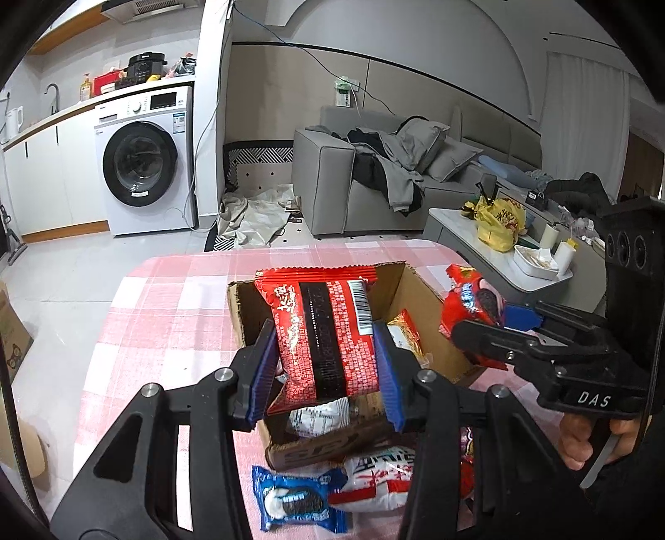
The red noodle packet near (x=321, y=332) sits 0.11 m from the camera.
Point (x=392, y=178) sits 1.69 m from the camera.
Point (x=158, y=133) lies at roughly 1.30 m from the camera.
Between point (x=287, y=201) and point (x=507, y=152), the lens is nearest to point (x=287, y=201).
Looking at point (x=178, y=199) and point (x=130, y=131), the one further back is point (x=178, y=199).
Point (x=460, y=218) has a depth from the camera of 1.42 m.
